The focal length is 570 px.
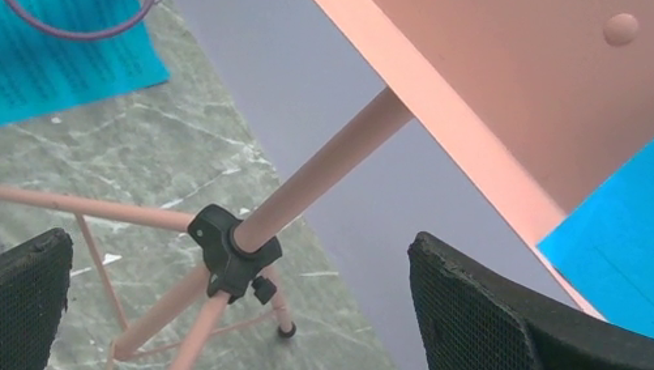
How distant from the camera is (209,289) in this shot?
34.2cm

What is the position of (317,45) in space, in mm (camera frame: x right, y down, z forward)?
(-13, -179, 727)

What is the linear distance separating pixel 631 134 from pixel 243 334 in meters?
0.520

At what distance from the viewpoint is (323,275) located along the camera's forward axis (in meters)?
0.750

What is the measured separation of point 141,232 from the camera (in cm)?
61.3

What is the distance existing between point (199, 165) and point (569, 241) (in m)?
0.596

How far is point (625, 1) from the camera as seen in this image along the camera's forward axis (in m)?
0.170

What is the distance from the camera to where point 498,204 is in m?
0.172

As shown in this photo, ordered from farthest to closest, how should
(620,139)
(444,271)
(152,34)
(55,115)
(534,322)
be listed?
1. (152,34)
2. (55,115)
3. (620,139)
4. (444,271)
5. (534,322)

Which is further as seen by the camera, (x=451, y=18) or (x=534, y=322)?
(x=451, y=18)

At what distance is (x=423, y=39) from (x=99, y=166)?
514 mm

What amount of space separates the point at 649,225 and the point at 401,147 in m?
0.528

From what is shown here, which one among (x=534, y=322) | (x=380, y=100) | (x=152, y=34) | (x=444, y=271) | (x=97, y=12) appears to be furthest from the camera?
(x=152, y=34)

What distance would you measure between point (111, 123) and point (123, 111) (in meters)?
0.028

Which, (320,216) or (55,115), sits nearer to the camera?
(55,115)

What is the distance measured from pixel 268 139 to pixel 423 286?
2.226ft

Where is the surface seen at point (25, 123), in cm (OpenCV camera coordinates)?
(-33.3, -6.8, 58.9)

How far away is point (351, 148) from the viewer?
270 mm

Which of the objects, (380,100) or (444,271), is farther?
(380,100)

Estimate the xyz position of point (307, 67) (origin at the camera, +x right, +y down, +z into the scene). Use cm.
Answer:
(-2.7, -15.4, 74.2)

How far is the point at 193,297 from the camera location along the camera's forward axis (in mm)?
393

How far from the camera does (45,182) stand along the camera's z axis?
0.568 meters

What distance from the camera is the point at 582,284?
16.4 cm
